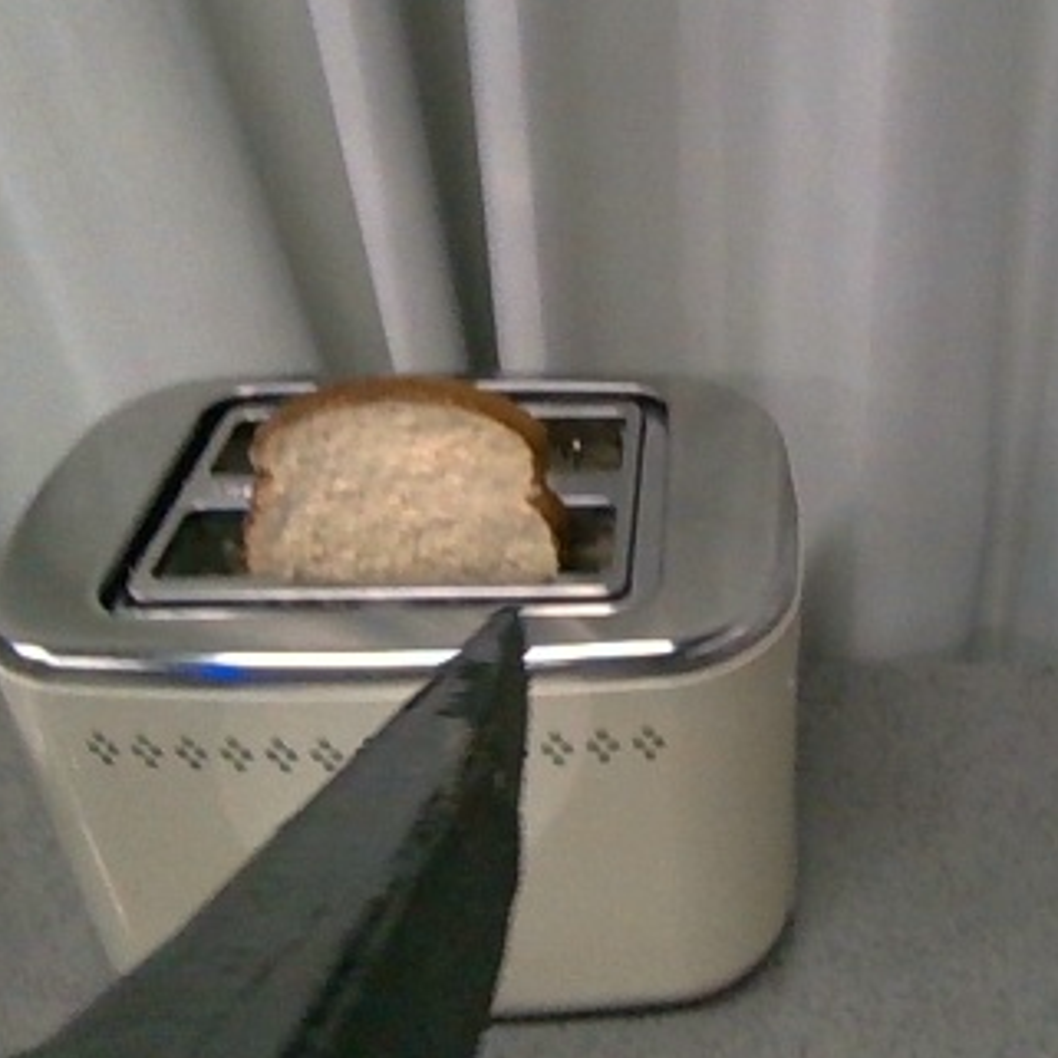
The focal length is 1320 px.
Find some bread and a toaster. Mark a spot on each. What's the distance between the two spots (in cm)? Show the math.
Bread: at (387, 479), depth ~ 40.4 cm
Toaster: at (182, 693), depth ~ 36.7 cm
Offset in the image plane ~ 7.5 cm
Depth offset = 40.4 - 36.7 = 3.7 cm
Total distance = sqrt(offset in the image plane**2 + depth offset**2) = sqrt(7.5**2 + 3.7**2) = 8.4 cm
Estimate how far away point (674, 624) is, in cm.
37.6
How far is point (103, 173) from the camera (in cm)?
48.7
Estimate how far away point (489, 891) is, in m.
0.087
